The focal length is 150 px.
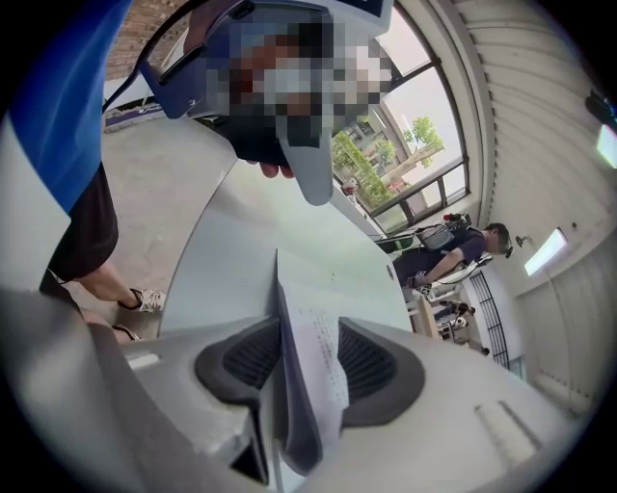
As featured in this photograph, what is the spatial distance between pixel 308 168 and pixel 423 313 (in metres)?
1.40

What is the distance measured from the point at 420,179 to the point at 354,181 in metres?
1.34

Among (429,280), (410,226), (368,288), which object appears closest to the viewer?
(368,288)

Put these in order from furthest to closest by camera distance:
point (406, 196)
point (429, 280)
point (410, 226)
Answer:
1. point (410, 226)
2. point (406, 196)
3. point (429, 280)

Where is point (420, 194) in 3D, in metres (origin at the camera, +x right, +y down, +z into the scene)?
(2.169, -1.044, 2.340)

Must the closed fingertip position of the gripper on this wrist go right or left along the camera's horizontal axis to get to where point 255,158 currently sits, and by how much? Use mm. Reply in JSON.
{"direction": "left", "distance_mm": 42}

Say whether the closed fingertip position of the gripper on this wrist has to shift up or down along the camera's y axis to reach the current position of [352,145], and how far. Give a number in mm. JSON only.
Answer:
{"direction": "up", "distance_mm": 1510}

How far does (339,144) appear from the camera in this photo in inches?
70.33

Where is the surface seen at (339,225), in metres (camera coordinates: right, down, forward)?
(0.064, -0.046, 0.303)

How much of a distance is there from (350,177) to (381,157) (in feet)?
1.92

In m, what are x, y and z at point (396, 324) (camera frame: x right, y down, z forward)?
(0.222, 0.200, 0.313)

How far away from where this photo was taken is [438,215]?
2.51 m

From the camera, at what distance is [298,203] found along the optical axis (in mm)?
222

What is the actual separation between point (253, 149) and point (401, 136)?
252.1 centimetres

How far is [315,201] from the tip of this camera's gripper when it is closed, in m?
0.10

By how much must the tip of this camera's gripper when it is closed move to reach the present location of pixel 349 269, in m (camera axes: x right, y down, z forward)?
(0.077, -0.014, 0.143)

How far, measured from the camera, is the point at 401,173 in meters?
2.08

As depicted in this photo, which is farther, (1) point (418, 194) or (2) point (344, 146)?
(1) point (418, 194)

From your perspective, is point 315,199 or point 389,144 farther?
point 389,144

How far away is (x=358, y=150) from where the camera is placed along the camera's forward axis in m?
1.84

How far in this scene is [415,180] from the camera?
6.995ft

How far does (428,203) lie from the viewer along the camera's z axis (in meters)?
2.49

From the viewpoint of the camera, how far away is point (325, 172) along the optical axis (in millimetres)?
103

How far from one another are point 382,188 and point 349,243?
102.31 inches

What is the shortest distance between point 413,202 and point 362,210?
1140 mm

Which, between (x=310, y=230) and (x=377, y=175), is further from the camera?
(x=377, y=175)

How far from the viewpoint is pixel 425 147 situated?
1.64m
